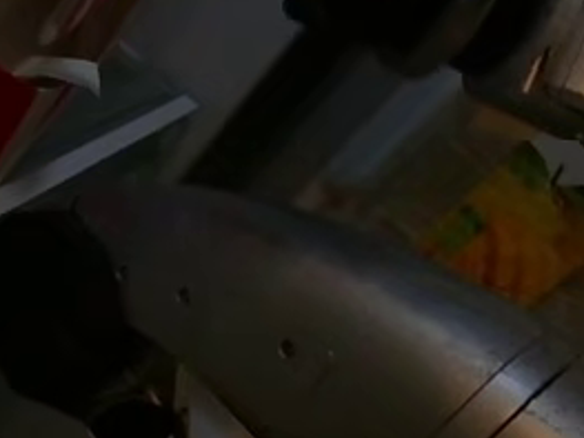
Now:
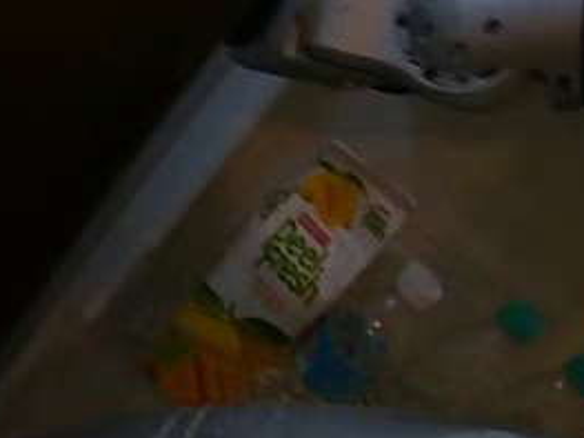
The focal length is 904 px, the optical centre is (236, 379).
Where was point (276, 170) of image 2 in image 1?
out of view
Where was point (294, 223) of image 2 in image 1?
out of view
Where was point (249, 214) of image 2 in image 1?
out of view
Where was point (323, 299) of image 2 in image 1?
out of view
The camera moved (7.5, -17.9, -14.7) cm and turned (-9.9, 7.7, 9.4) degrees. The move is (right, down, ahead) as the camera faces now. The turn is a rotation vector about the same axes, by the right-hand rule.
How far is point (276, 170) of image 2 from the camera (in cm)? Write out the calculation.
Same point in image 1: out of view, so can't triangulate
Estimated depth ≈ 61.0 cm
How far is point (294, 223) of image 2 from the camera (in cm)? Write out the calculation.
Same point in image 1: out of view, so can't triangulate
Estimated depth ≈ 61.6 cm
